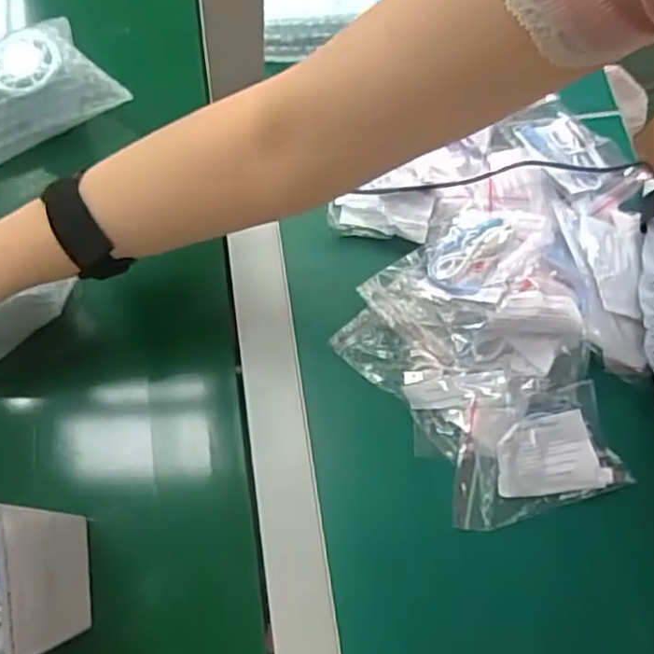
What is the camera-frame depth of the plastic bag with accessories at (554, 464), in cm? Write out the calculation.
Edge pixels: (453, 524), (626, 466)
True size across the line of sight ≈ 12.3 cm
Size in the image = √((626 − 453)² + (524 − 466)²) = 182 px
Focal length ≈ 650 px
Distance from the camera = focal length × true size / size in the image = 650 × 12.3 / 182 = 43.9 cm
